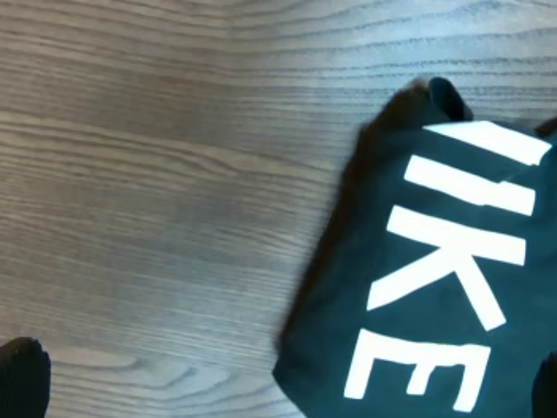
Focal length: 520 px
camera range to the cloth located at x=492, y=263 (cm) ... 30
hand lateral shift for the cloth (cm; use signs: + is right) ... 12
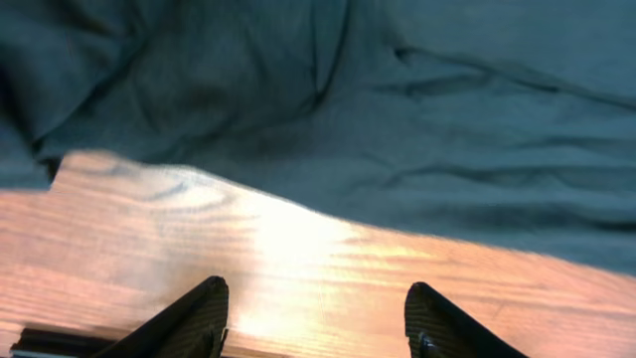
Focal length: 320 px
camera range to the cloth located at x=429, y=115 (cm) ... 19
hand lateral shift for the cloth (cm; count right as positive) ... 7
